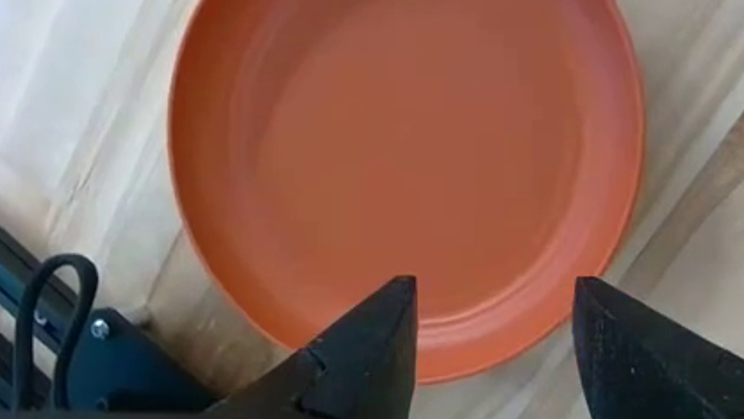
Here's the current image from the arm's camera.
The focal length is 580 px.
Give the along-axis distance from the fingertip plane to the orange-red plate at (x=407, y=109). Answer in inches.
About 6.0 inches
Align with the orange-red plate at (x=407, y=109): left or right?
Left
